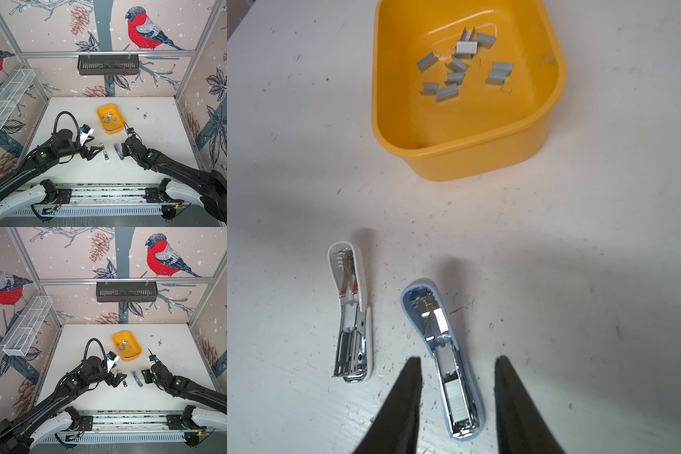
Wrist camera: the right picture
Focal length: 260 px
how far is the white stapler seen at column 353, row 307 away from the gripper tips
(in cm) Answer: 15.8 centimeters
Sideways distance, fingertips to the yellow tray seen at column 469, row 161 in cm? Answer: right 1.3 centimeters
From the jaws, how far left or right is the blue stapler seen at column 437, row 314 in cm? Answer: left 1.3 centimeters
